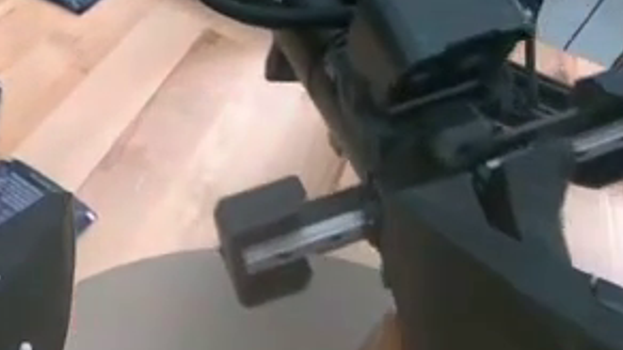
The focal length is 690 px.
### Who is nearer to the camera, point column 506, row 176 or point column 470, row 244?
point column 470, row 244

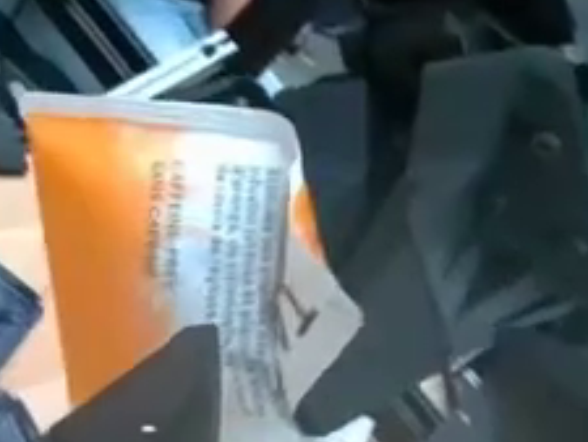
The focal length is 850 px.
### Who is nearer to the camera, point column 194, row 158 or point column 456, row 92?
point column 194, row 158

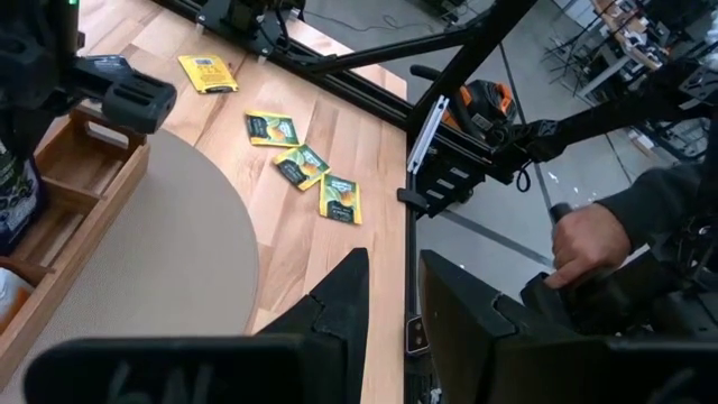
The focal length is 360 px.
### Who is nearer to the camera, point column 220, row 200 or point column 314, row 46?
point column 220, row 200

